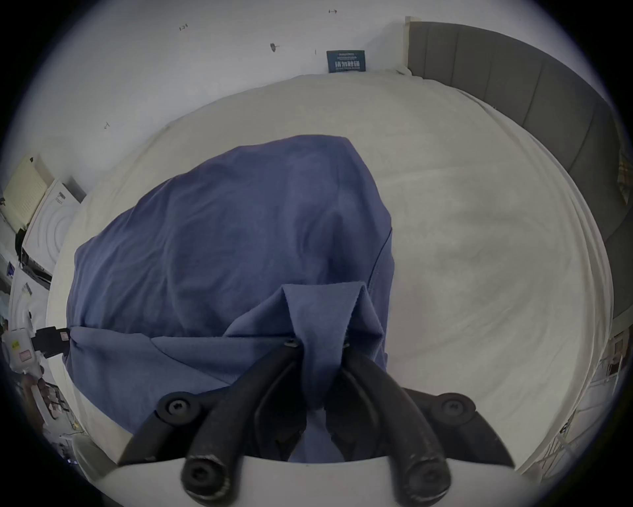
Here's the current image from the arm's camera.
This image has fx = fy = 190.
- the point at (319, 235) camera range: 0.129 m
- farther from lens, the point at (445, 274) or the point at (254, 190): the point at (254, 190)
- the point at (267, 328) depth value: 0.111 m
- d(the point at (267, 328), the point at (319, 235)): 0.071 m
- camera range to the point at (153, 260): 0.147 m
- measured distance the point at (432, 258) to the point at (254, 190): 0.157 m
